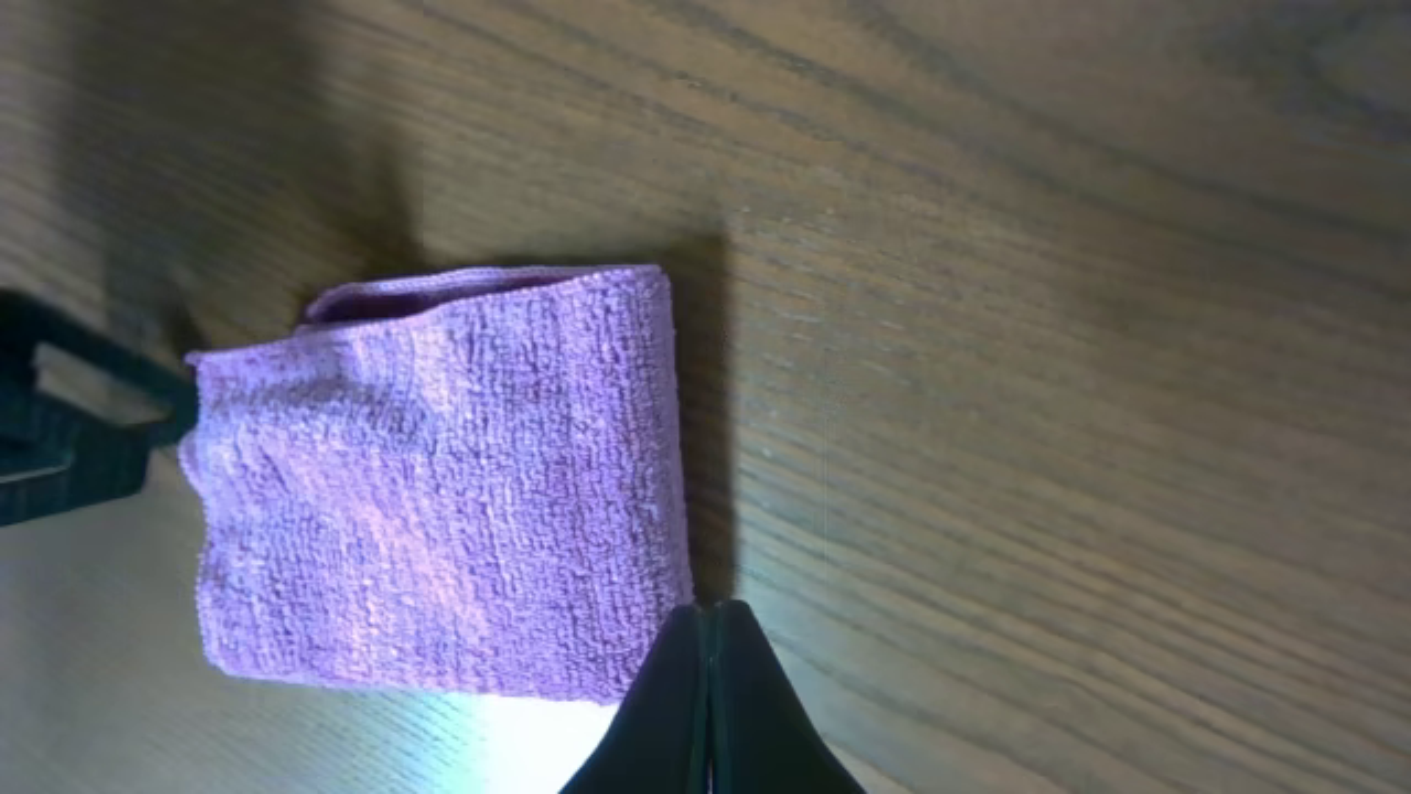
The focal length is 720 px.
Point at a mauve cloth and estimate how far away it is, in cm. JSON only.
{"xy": [433, 444], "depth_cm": 20.2}
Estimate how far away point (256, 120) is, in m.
0.254
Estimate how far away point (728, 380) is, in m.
0.212
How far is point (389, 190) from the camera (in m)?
0.240
